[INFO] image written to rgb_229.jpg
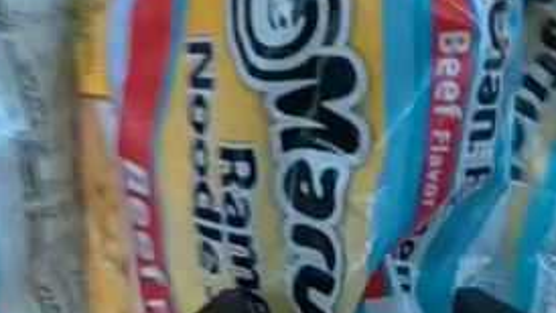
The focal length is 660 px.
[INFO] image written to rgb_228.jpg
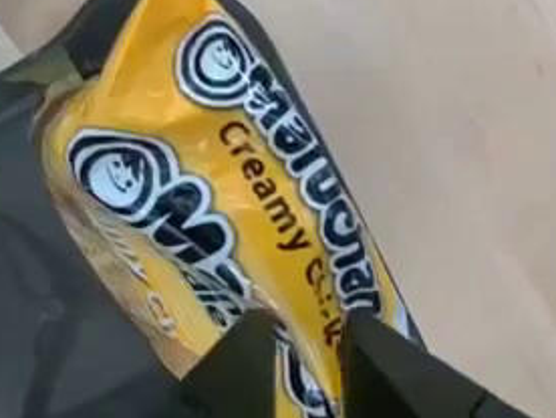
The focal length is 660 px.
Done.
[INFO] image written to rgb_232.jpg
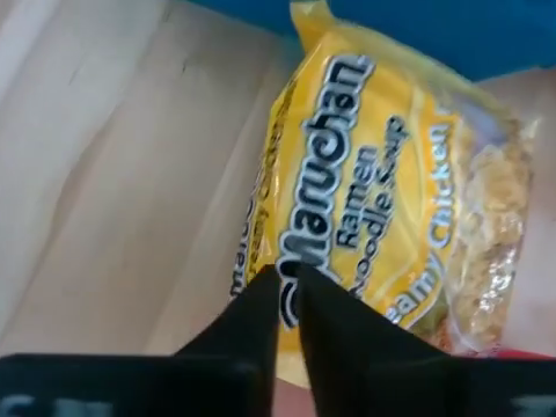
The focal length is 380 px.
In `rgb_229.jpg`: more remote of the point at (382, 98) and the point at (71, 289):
point at (71, 289)
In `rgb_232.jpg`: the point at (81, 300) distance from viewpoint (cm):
13.2
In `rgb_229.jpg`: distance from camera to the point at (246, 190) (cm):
11.7
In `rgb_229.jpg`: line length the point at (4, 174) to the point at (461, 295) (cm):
9.7
